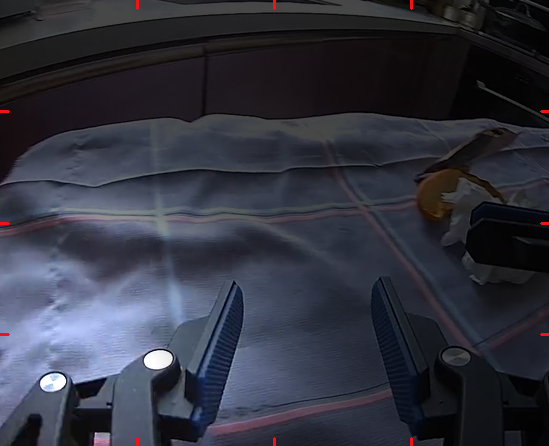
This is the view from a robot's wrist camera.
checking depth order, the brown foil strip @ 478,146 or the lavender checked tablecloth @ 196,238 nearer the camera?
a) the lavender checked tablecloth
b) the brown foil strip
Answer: a)
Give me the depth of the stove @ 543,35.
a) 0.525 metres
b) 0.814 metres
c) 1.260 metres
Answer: c)
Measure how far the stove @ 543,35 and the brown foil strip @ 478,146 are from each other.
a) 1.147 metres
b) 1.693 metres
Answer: b)
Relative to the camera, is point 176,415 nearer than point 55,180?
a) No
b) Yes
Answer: b)
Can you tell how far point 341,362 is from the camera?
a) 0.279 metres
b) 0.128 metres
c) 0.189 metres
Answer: c)
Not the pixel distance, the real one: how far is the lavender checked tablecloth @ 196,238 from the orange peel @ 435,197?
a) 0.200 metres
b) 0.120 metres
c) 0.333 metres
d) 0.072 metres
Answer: a)
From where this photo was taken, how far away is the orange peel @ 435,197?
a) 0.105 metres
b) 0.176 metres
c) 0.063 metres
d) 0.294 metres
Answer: d)
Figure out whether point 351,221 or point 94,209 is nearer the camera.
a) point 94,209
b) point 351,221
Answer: a)
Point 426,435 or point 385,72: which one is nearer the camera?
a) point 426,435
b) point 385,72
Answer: a)
